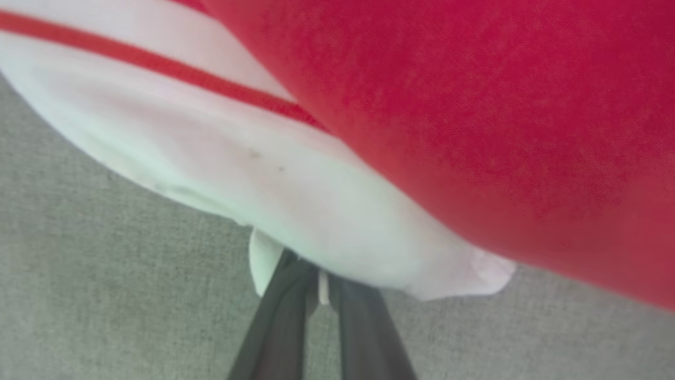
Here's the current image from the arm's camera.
<question>How far off is the spot at pixel column 650, row 337 from whoever took this picture? Reply in plain English.</question>
<answer>About 94 mm.</answer>
<question>quick q: the spot at pixel column 79, row 334 under 200 mm from the cam? Write 1 for yes and 0 for no.</question>
<answer>1</answer>
<question>How far is the spot at pixel column 78, row 338 located from the spot at pixel column 187, row 216? Reply in plain English.</question>
<answer>Looks like 60 mm.</answer>
<question>please estimate depth for the spot at pixel column 123, row 317
Reply in plain English.</question>
<answer>Close to 92 mm.</answer>
